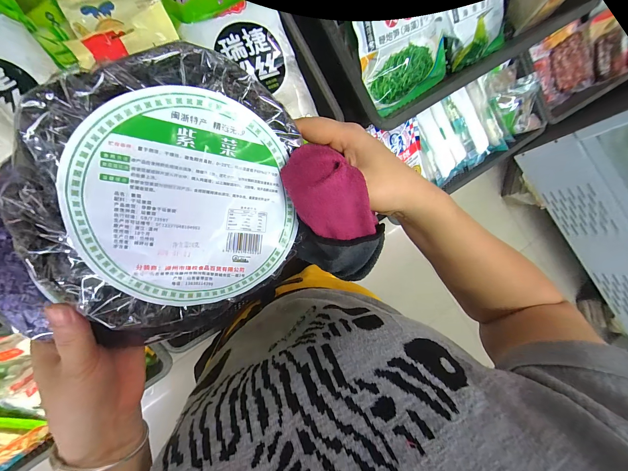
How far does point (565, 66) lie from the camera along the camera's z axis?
85.5cm

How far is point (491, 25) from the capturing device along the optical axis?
540 mm

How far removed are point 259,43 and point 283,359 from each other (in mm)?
384

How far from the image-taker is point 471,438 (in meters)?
0.149

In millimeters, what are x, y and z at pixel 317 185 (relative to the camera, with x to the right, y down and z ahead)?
(3, -35, 186)

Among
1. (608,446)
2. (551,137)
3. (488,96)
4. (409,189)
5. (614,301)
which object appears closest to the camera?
(608,446)

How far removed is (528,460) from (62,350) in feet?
0.932

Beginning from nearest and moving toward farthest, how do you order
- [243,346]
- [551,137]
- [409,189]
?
[409,189] < [243,346] < [551,137]

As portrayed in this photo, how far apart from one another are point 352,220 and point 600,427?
17.9 centimetres

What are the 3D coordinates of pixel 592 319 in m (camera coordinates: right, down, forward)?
(1.674, 0.508, 1.590)

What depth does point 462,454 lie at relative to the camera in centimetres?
14.5

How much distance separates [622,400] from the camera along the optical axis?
15.6 centimetres

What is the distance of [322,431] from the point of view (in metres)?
0.172

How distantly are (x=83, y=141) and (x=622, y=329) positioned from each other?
2.341 m

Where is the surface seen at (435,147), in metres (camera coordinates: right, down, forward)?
(0.338, -0.243, 0.735)

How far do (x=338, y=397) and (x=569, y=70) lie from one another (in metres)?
1.235

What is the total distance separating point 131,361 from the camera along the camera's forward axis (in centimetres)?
22.9

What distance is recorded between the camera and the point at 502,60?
0.478m

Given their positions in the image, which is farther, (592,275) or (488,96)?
(592,275)

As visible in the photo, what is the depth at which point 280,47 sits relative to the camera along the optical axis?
364mm

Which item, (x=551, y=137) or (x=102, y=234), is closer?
(x=102, y=234)

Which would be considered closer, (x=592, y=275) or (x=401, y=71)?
(x=401, y=71)

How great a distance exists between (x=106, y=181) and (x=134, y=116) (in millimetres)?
40
